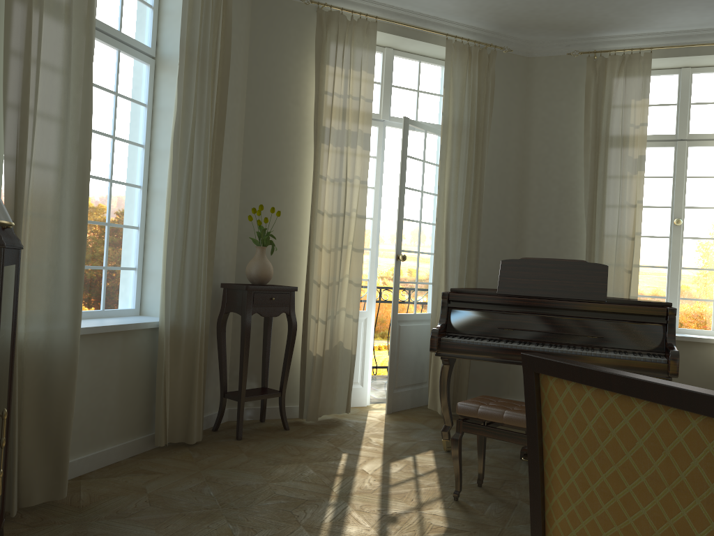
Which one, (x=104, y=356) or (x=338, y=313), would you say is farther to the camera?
(x=338, y=313)

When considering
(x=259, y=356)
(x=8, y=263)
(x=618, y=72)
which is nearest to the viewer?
(x=8, y=263)

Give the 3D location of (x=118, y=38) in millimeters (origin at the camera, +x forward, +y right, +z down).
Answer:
(4097, -1578, -1518)

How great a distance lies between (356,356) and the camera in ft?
19.0

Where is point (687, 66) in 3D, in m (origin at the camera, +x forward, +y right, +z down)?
(5.89, 3.15, -1.92)

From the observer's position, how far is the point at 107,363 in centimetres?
374

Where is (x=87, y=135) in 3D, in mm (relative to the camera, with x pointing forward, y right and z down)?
(3171, -1382, -678)

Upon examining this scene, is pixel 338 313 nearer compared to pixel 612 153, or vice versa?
pixel 338 313

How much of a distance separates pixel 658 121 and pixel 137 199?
486cm

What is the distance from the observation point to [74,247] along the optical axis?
3.14 m

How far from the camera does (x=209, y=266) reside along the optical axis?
438 centimetres

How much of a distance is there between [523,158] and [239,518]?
4453 millimetres

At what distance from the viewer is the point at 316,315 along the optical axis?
5.07 meters

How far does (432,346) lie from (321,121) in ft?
7.04

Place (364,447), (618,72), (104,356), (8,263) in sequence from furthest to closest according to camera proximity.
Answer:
(618,72), (364,447), (104,356), (8,263)

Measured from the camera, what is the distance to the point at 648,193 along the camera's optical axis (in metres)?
6.02

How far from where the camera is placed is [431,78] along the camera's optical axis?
6.07 m

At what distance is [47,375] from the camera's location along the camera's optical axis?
307 cm

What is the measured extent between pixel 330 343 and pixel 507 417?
6.97 ft

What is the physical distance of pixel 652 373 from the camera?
3.73m

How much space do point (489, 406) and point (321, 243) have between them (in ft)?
7.12

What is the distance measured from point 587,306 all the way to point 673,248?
7.91 feet

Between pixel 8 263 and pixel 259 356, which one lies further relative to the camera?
pixel 259 356
